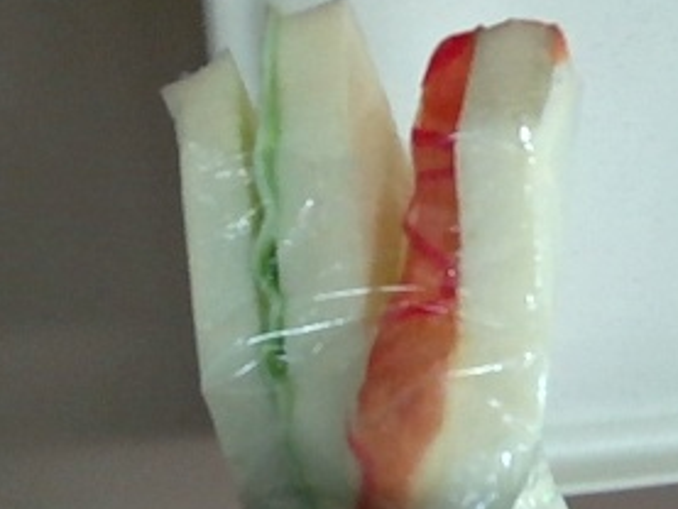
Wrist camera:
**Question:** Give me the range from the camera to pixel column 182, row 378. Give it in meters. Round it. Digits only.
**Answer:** 0.29

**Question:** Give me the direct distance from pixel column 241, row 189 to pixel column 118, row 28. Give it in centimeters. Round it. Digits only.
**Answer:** 12

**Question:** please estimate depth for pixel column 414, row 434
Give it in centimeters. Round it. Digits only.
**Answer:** 11

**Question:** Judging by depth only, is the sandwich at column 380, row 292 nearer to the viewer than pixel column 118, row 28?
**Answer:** Yes.

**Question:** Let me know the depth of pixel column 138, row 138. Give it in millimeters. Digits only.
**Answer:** 248

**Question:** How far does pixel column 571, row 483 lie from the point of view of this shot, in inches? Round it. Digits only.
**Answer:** 12

